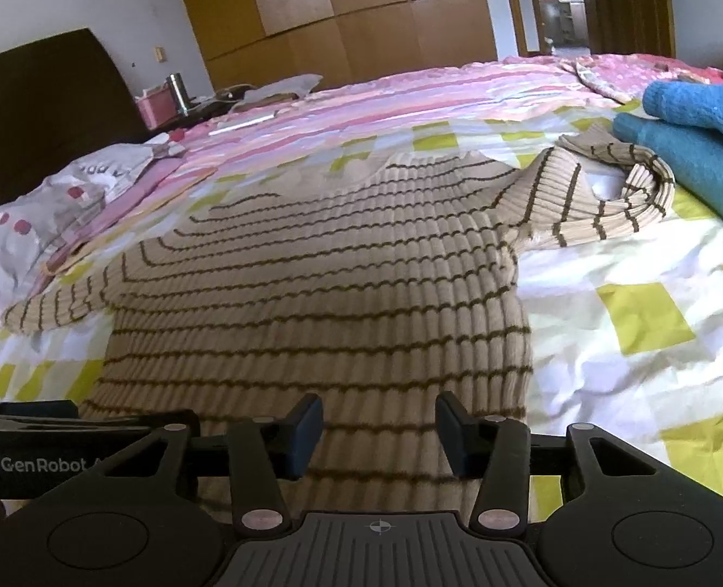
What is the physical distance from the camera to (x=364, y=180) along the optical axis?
1.426ft

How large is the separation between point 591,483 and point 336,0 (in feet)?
7.93

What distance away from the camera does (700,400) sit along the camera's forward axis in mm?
149

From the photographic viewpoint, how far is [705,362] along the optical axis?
163mm

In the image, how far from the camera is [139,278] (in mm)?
386

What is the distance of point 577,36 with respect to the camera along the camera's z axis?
151.36 inches

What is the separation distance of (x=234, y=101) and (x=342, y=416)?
172.6 centimetres

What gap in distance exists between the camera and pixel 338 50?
1994 mm

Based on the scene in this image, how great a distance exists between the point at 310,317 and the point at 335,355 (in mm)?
41

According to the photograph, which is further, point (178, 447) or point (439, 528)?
point (178, 447)

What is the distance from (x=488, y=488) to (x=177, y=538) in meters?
0.05

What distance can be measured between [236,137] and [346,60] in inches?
55.53

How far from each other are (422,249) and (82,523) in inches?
11.01

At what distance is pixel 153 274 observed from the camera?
38.9cm

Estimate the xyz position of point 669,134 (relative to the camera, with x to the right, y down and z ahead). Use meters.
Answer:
(0.285, -0.152, 0.273)

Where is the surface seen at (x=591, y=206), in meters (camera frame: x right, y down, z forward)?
(0.170, -0.067, 0.261)

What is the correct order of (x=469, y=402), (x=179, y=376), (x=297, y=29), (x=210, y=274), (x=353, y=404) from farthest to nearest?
(x=297, y=29)
(x=210, y=274)
(x=179, y=376)
(x=353, y=404)
(x=469, y=402)

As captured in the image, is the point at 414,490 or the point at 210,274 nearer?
the point at 414,490

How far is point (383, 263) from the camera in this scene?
0.30m

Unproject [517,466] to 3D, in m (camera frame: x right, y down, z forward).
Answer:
(0.030, 0.034, 0.069)

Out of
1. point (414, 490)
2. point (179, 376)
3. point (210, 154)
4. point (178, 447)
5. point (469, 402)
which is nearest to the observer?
point (178, 447)

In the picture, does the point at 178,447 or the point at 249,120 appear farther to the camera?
the point at 249,120

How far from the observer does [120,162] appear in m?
0.80
